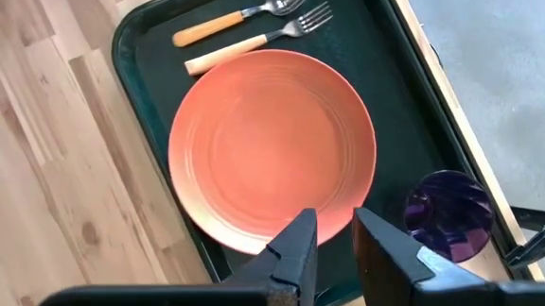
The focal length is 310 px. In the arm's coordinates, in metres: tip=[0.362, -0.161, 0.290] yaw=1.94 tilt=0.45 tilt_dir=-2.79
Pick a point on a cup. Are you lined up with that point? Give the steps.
Cup: at (449, 216)
Going straight down, the gripper lands at: (316, 202)
Error right in the image ≈ 0.167 m
Error up in the image ≈ -0.018 m
Image right, in the arm's axes = (cos(yaw), sin(yaw)) = (cos(1.94), sin(1.94)) = (-0.361, 0.933)
Image up, in the arm's axes = (-sin(yaw), cos(yaw)) = (-0.933, -0.361)
Move = error right × image right + error up × image up = 0.167 × (-0.361, 0.933) + (-0.018) × (-0.933, -0.361) = (-0.043, 0.162) m
Goal = tip + move = (0.362, -0.161) + (-0.043, 0.162) = (0.319, 0.001) m
Length of the move = √((-0.043)² + 0.162²) = 0.168 m
Lined up (within 0.02 m)? 0.168 ≥ 0.02, so no
